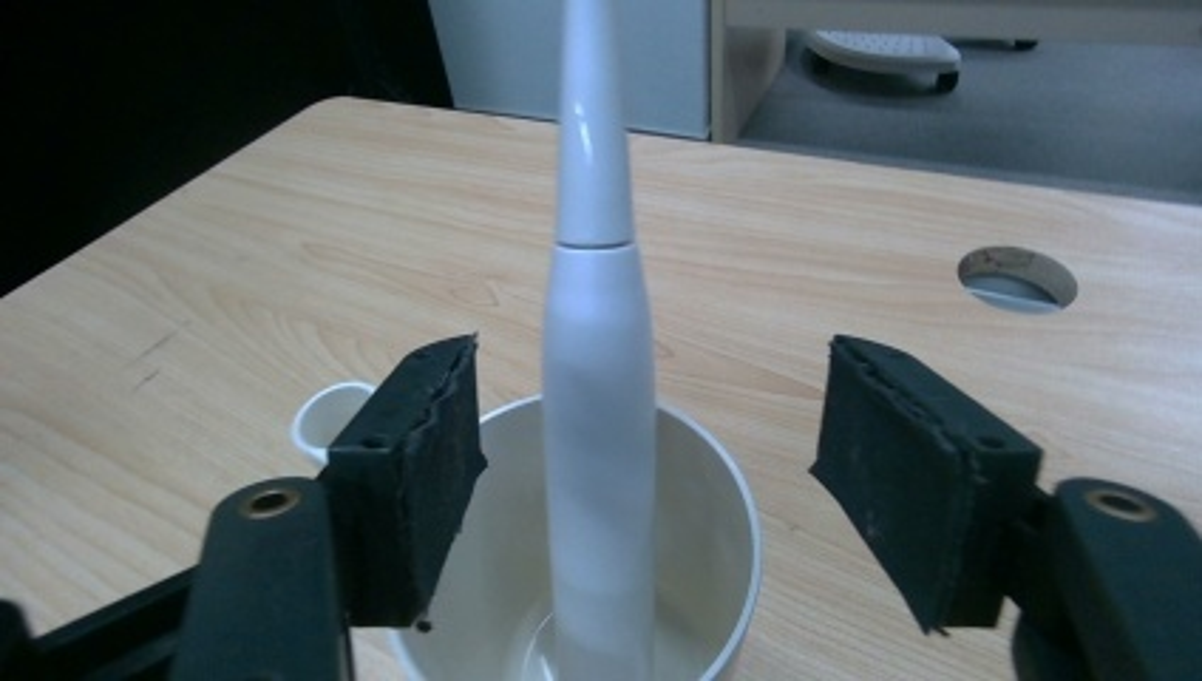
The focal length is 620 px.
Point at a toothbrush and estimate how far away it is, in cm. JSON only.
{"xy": [599, 356], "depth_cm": 11.3}
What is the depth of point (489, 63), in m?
1.53
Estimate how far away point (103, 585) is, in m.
0.24
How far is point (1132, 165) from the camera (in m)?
1.29
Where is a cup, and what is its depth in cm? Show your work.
Position in the image: (333, 407)
Endpoints: (302, 450), (348, 381)
Size in the image = √((348 - 302)² + (450 - 381)²) = 83 px
Real size ≈ 2.0 cm
Depth = focal length × real size / size in the image = 620 × 2.0 / 83 = 14.9 cm
